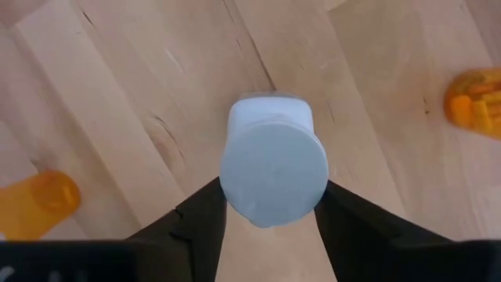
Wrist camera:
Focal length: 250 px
Tell me which way, left or right, the TCP should go for the orange bottle at [41, 200].
A) left
B) right
A) left
How far is the orange bottle at [41, 200] in front of your fingers, counting only the direction they point?
A) 2.3 centimeters
B) 1.2 centimeters
C) 0.7 centimeters
D) 4.4 centimeters
D) 4.4 centimeters
